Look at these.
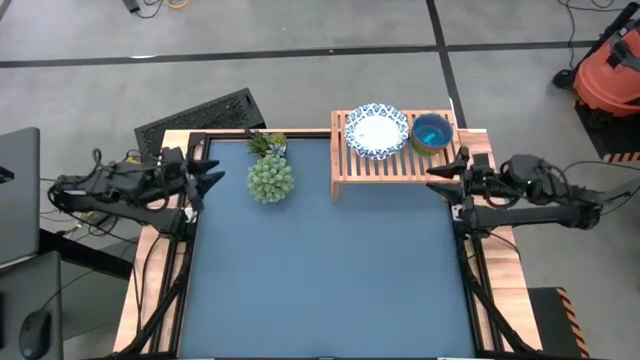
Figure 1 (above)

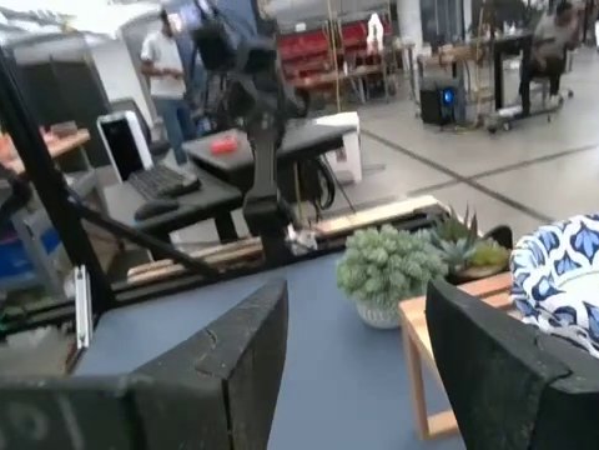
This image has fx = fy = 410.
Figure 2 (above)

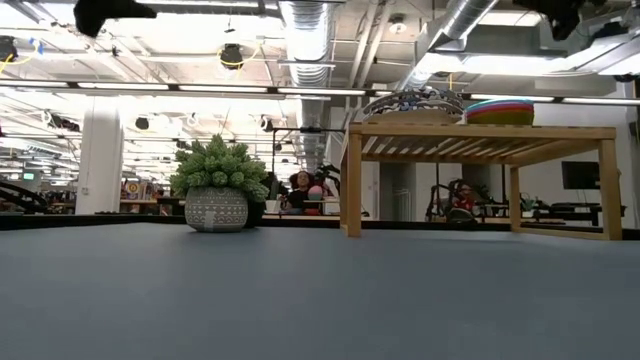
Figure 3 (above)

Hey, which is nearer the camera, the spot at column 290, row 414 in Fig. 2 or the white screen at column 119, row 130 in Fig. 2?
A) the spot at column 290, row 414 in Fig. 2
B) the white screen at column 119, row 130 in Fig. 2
A
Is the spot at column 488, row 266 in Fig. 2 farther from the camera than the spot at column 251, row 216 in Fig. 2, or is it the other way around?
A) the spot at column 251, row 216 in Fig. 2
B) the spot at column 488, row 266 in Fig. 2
A
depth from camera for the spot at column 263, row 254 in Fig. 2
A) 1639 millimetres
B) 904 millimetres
B
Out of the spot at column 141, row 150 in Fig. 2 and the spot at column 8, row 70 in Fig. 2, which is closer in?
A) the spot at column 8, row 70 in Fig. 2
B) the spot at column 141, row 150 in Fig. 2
A
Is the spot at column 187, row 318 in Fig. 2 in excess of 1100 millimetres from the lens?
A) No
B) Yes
A
